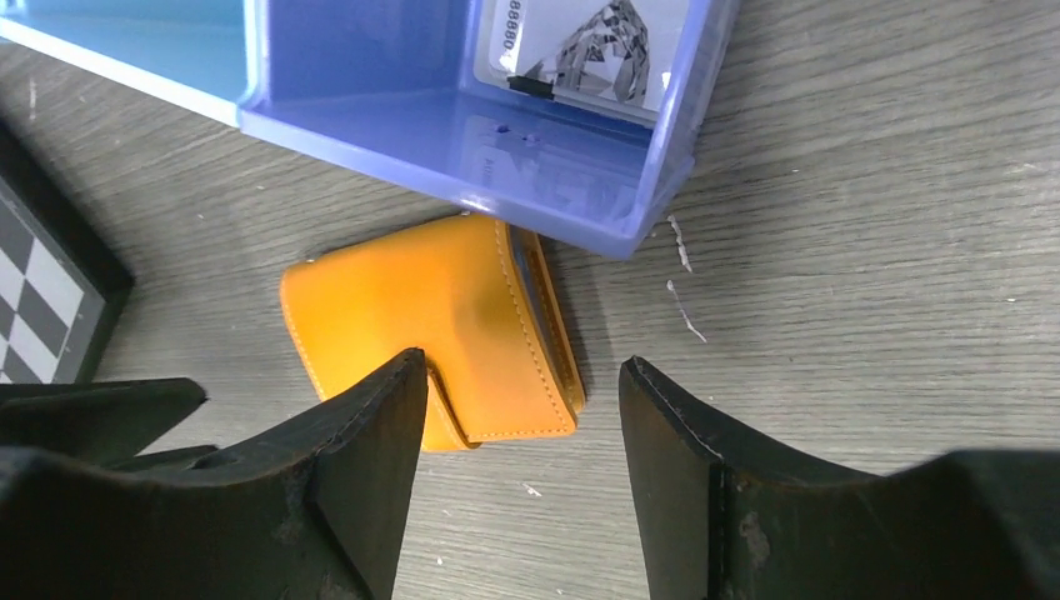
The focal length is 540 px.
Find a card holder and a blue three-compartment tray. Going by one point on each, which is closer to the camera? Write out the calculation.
Card holder: pixel (439, 288), depth ≈ 16.6 cm
Blue three-compartment tray: pixel (340, 80), depth ≈ 11.2 cm
Depths: 11.2 < 16.6
Answer: blue three-compartment tray
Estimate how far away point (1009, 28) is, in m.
0.107
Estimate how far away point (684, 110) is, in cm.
8.2
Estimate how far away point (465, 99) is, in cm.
14.3
